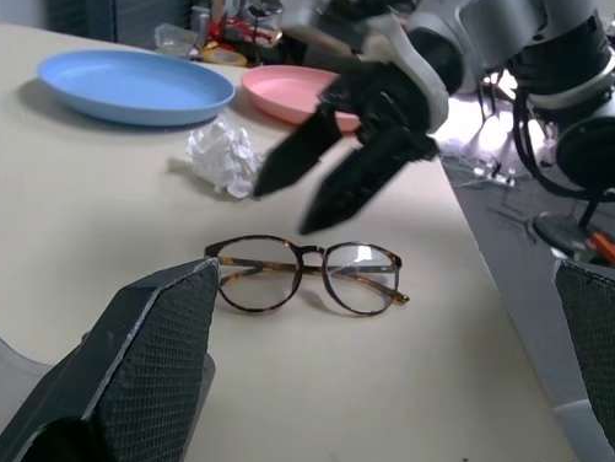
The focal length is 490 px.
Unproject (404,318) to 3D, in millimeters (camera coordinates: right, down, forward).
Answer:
(60, 54, 296)

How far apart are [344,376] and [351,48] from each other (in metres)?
0.177

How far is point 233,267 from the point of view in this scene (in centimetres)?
31.3

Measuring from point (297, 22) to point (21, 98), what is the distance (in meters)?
0.354

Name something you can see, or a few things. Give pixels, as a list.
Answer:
- blue plate [133, 82]
- glasses [308, 267]

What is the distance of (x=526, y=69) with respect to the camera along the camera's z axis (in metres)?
0.329

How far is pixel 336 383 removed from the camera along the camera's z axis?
244mm

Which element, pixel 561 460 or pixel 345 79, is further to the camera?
pixel 345 79

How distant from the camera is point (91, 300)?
265 millimetres

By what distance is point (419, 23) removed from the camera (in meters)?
0.277

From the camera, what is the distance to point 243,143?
1.285 ft

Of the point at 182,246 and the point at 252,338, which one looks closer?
the point at 252,338

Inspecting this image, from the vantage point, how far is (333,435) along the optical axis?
21.7 centimetres

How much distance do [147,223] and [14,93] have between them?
10.41 inches

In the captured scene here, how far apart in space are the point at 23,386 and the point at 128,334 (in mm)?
179

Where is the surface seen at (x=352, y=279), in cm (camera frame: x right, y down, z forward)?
(3.0, 3.2, 32.0)

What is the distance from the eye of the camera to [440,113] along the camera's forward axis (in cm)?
26.6

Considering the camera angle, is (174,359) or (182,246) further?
(182,246)
